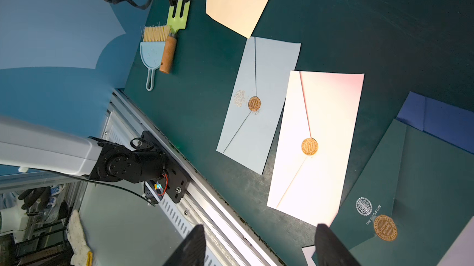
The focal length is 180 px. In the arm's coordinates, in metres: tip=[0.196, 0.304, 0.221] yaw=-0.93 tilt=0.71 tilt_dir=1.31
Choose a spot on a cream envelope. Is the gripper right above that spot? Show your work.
Cream envelope: pixel (323, 96)
Where the gripper would land: (323, 178)
Gap right in the image ≈ 0.001 m
Gap up in the image ≈ 0.117 m
Image right, in the arm's axes = (cos(yaw), sin(yaw)) = (cos(-0.93), sin(-0.93)) = (0.598, -0.802)
Image up, in the arm's axes = (-sin(yaw), cos(yaw)) = (0.802, 0.598)
Move = gap right × image right + gap up × image up = 0.001 × (0.598, -0.802) + 0.117 × (0.802, 0.598) = (0.094, 0.069) m
New position = tip + move = (0.196, 0.304) + (0.094, 0.069) = (0.290, 0.373) m
Length of the move = √(0.094² + 0.069²) = 0.117 m
Lined up (within 0.02 m)? 0.117 ≥ 0.02, so no
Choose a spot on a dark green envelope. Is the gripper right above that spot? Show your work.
Dark green envelope: pixel (427, 184)
Where the gripper would land: (323, 178)
Gap right in the image ≈ 0.120 m
Gap up in the image ≈ 0.003 m
Image right, in the arm's axes = (cos(yaw), sin(yaw)) = (cos(-0.93), sin(-0.93)) = (0.598, -0.802)
Image up, in the arm's axes = (-sin(yaw), cos(yaw)) = (0.802, 0.598)
Move = gap right × image right + gap up × image up = 0.120 × (0.598, -0.802) + 0.003 × (0.802, 0.598) = (0.074, -0.094) m
New position = tip + move = (0.196, 0.304) + (0.074, -0.094) = (0.270, 0.210) m
Length of the move = √(0.074² + (-0.094)²) = 0.120 m
Lined up (within 0.02 m)? 0.120 ≥ 0.02, so no
